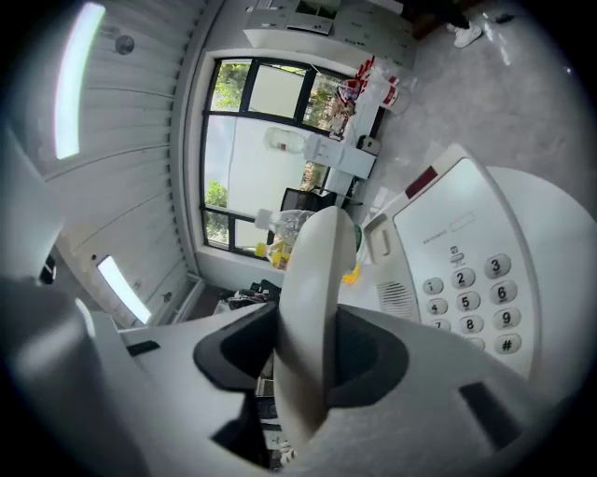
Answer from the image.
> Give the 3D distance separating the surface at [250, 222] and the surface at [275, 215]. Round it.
approx. 254 cm
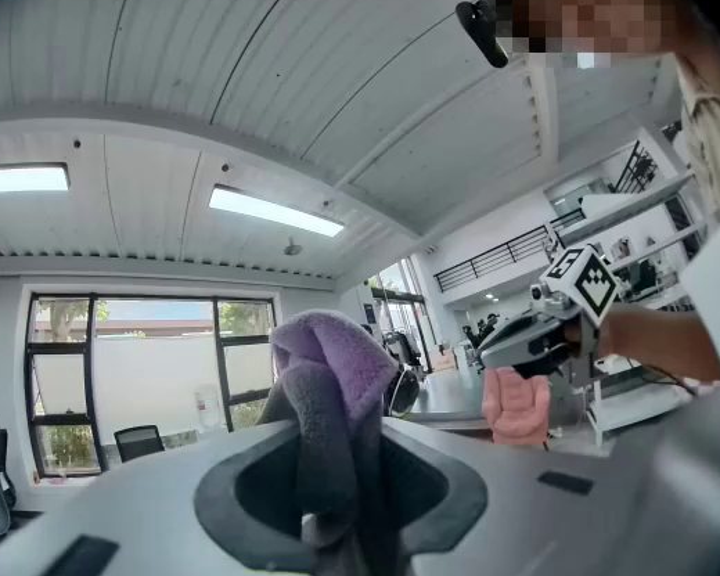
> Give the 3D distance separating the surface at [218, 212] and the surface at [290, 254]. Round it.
approx. 86 cm
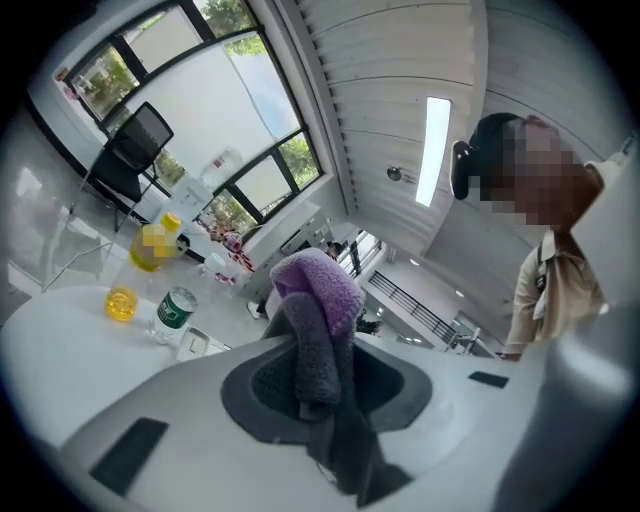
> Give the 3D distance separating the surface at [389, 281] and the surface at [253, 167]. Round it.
approx. 808 cm
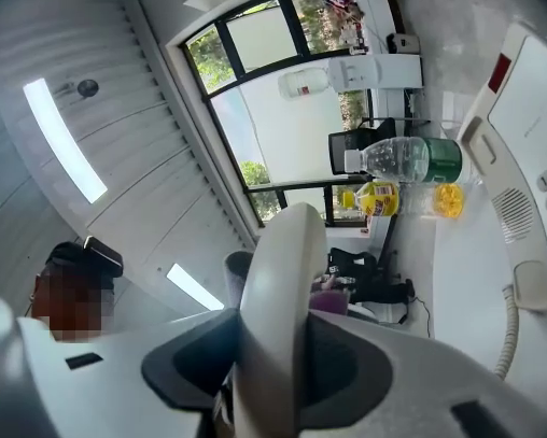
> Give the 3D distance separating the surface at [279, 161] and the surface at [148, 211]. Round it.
approx. 204 cm
